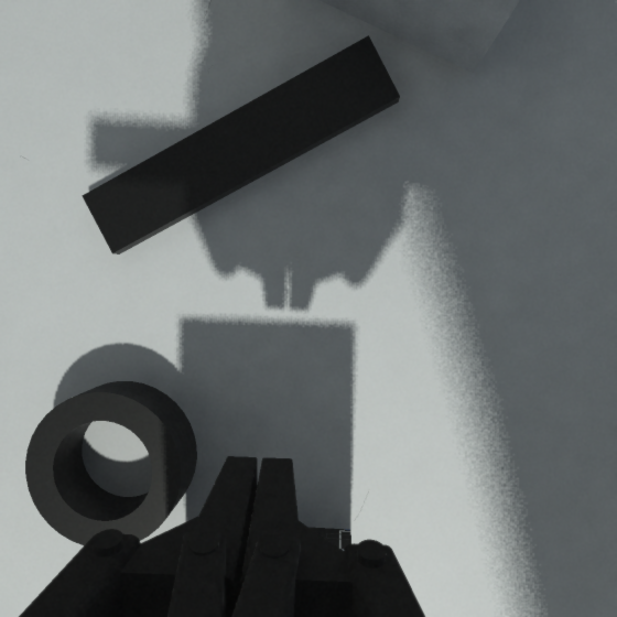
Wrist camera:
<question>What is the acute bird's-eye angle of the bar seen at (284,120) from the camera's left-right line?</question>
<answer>~28°</answer>
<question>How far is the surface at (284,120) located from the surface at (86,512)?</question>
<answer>~14.1 cm</answer>
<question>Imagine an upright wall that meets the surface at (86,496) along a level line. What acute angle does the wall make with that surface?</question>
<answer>~0°</answer>
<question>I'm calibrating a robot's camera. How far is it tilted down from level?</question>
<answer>~86°</answer>
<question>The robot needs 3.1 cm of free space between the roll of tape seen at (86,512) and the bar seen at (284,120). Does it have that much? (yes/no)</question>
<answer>Yes</answer>
